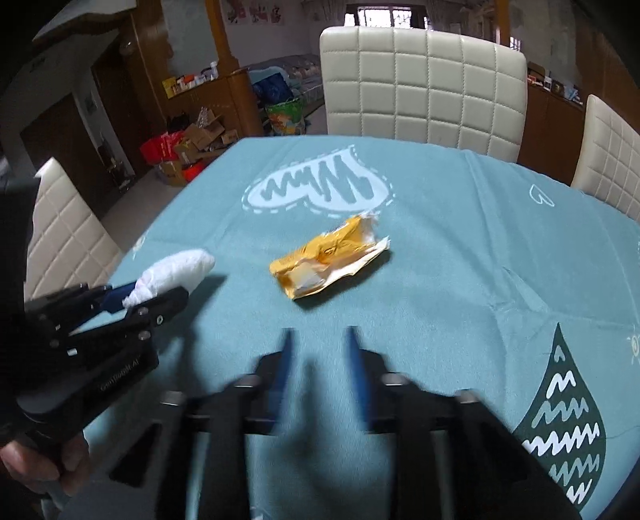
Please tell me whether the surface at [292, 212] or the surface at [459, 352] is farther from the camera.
surface at [292, 212]
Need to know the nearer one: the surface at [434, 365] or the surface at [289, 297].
surface at [434, 365]
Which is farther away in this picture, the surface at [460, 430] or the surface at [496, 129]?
surface at [496, 129]
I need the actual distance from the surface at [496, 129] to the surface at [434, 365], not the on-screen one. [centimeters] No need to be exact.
45
